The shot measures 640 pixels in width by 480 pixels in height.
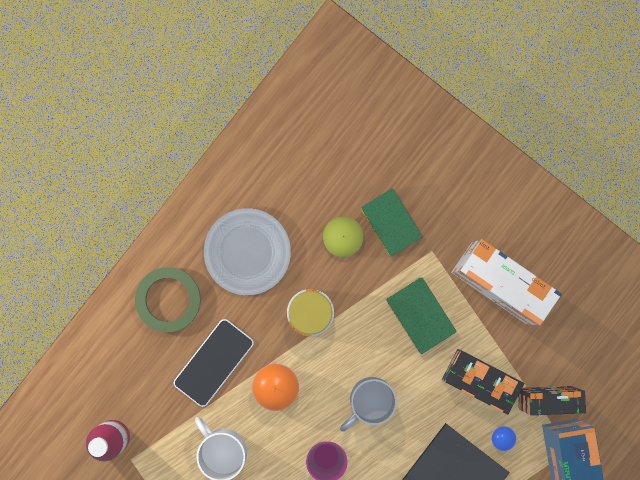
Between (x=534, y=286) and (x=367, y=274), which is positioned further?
(x=367, y=274)

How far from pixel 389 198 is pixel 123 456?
2.103ft

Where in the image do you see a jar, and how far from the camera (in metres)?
(310, 312), 3.146 metres

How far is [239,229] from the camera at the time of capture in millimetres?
3250

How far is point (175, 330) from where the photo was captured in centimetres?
322.4

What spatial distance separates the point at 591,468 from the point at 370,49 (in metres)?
0.819

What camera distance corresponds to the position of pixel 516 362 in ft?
10.659

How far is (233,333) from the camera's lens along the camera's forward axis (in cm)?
324.0

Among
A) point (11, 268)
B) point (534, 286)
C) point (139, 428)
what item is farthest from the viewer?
point (11, 268)

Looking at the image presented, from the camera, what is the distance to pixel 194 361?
10.623 feet

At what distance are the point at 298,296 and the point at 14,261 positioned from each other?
0.962 metres

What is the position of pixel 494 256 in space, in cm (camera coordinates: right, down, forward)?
(28.4, 2.7, 304.6)

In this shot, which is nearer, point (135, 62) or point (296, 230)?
point (296, 230)

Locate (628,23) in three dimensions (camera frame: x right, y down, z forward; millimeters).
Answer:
(646, -453, 3919)

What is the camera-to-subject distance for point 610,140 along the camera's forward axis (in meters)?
3.911

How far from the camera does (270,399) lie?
3.174m

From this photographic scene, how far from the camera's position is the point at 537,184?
325.9cm

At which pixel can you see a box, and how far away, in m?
[552,400], 3.069 m

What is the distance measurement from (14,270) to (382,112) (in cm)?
102.0
